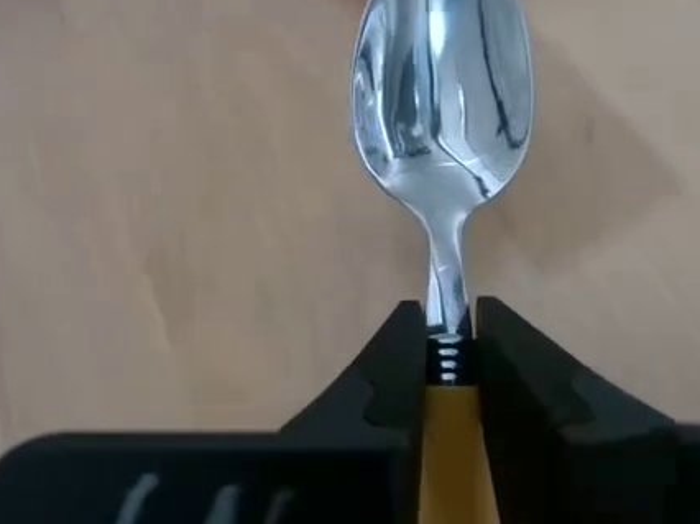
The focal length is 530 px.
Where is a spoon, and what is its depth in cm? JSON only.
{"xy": [442, 63], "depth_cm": 10.9}
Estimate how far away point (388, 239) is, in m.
0.142
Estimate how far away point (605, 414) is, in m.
0.061
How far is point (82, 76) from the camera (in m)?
0.192
